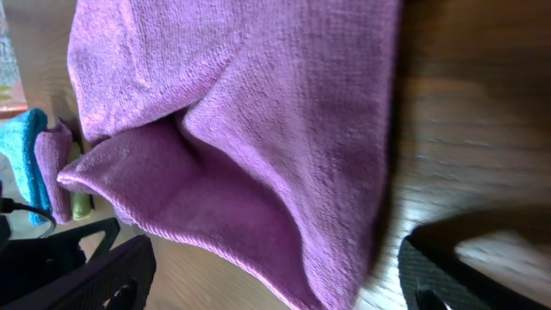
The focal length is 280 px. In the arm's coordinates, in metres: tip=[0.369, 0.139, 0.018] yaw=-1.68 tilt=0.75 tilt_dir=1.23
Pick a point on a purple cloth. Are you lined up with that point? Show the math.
Purple cloth: pixel (232, 89)
Where the gripper would land, going straight down: (297, 239)
Error right in the picture ≈ -0.020 m
Error up in the picture ≈ 0.054 m
Picture right, in the arm's axes = (cos(yaw), sin(yaw)) = (cos(-1.68), sin(-1.68)) = (-0.109, -0.994)
Picture up, in the arm's axes = (-sin(yaw), cos(yaw)) = (0.994, -0.109)
Move = error right * picture right + error up * picture up = -0.020 * (-0.109, -0.994) + 0.054 * (0.994, -0.109) = (0.056, 0.014) m
Target = tip + move = (0.369, 0.139) + (0.056, 0.014) = (0.425, 0.153) m
Length of the move = sqrt(0.056^2 + 0.014^2) = 0.058 m
Lined up (within 0.02 m)? 0.058 >= 0.02, so no
